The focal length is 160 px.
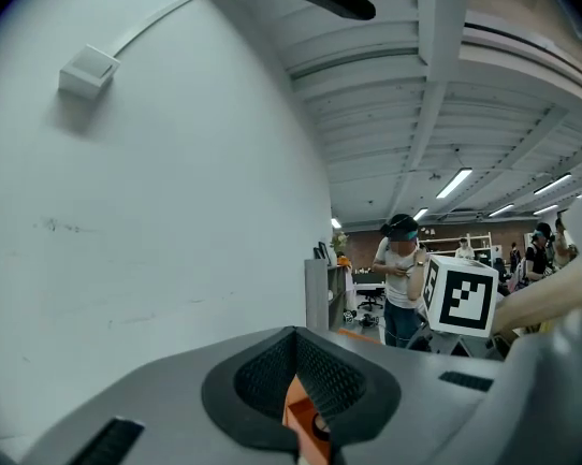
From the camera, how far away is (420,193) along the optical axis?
329.2cm

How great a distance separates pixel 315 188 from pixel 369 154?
1563 mm

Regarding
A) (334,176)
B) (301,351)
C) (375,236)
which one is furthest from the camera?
(375,236)

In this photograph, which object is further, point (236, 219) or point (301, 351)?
point (236, 219)

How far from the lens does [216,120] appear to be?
0.42m

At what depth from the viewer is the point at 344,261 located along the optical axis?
5.116ft

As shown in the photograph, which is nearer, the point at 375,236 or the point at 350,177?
the point at 350,177

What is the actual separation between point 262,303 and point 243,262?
17.4 centimetres

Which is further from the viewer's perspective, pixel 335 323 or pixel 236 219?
pixel 335 323

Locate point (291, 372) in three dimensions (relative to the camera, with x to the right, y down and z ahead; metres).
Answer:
(0.000, 0.094, 0.087)

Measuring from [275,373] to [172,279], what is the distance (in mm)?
307

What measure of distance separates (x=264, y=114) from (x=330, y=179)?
8.383 ft

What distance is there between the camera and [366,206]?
4309 mm

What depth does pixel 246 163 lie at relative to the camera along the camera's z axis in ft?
1.79

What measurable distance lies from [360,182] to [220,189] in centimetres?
315.9

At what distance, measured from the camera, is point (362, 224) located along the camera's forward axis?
16.949 ft

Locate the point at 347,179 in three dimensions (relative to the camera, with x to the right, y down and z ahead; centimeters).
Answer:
(107.4, -102.8, 298.9)

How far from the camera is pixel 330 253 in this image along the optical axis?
1407 mm

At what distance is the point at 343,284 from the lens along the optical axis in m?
1.48

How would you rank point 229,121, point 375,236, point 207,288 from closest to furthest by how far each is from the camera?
point 207,288 → point 229,121 → point 375,236

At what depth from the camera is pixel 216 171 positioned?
16.54 inches

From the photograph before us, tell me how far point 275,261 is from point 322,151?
1.75m

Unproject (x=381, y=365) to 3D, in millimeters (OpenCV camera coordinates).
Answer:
(41, 60, 53)
